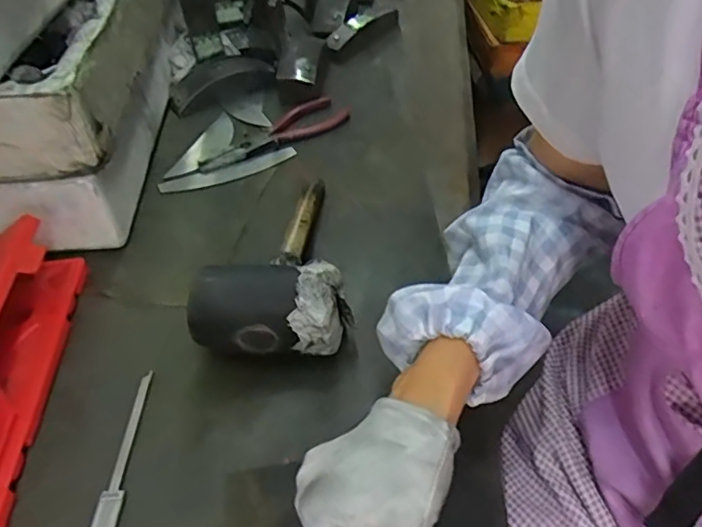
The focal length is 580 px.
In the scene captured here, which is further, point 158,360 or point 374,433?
point 158,360

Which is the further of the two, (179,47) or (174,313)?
(179,47)

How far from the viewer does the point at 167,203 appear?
0.627m

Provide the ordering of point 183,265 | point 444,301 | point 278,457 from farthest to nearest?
1. point 183,265
2. point 278,457
3. point 444,301

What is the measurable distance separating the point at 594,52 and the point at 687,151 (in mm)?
73

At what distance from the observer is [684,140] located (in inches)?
9.69

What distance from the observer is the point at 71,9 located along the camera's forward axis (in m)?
0.581

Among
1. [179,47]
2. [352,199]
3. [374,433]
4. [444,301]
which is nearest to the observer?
[374,433]

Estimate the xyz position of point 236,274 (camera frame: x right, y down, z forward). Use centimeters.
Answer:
(-9.1, 0.8, 46.5)

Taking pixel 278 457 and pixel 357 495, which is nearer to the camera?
pixel 357 495

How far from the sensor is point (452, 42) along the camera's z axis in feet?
3.088

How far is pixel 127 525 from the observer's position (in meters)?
0.392

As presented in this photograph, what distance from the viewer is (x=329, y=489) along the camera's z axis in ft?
0.922

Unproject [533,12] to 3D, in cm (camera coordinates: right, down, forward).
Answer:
(38.9, -53.6, 120.7)

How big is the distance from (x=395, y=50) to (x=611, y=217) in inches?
22.91

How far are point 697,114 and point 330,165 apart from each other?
47.0 centimetres

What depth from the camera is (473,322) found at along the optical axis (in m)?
0.334

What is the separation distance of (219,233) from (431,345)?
32.0 centimetres

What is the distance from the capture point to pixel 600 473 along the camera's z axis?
0.420 meters

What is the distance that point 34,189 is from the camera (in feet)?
1.693

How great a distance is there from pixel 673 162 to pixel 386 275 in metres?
0.303

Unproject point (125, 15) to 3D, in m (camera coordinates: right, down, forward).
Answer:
(-0.233, -0.257, 0.609)

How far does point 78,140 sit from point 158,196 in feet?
0.508
